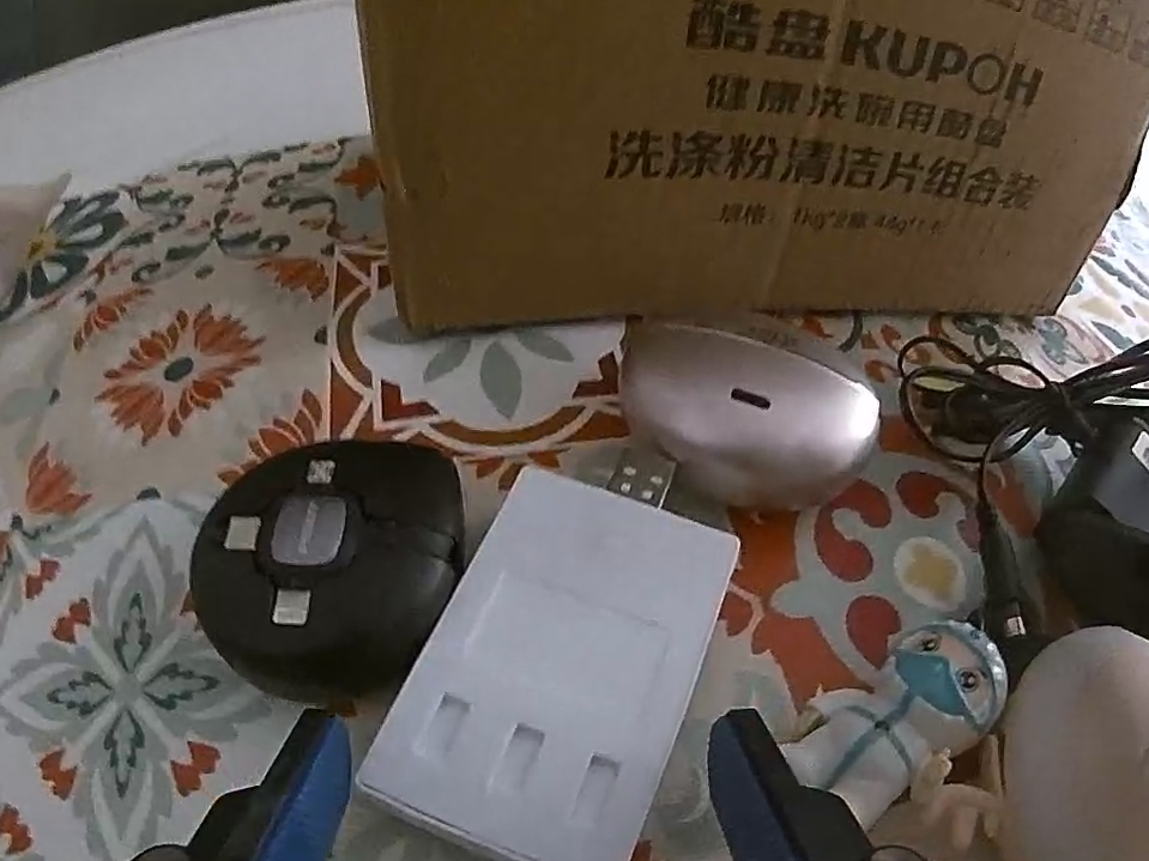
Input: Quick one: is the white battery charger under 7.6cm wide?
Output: Yes
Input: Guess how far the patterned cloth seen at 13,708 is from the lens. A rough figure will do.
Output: About 14cm
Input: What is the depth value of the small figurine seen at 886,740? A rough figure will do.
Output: About 12cm
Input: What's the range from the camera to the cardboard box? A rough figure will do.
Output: About 13cm
